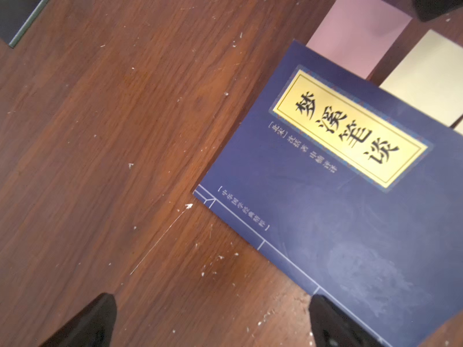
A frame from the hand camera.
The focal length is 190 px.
how much left or right till im lined up with the pale yellow sticky note located at (439,78)
Answer:
171 millimeters to the right, more or less.
Straight-line distance, gripper fingertips to the dark blue cover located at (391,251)?
Answer:
Estimated at 133 millimeters.
my fingertips and the yellow title label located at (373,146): how far apart?
Answer:
roughly 144 millimeters
Project the fingertip-to-pale yellow sticky note located at (439,78) vector onto the approach axis: how long is it?
Answer:
About 102 millimeters, forward only.
Teleop check: in the wrist view, should I jog up or down to line up with the pale yellow sticky note located at (439,78), and how far?
Answer:
Around 88 millimeters up, I think.
